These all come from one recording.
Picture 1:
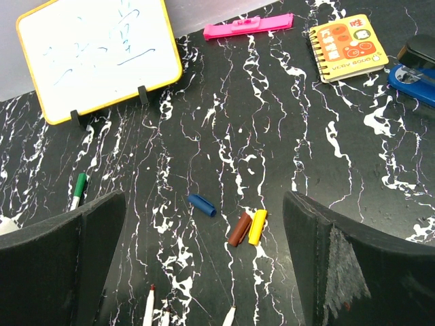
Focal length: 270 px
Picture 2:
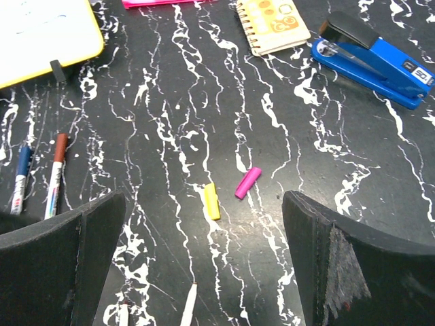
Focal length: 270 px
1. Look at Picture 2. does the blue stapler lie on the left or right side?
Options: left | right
right
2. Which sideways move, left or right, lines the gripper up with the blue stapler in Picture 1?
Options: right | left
right
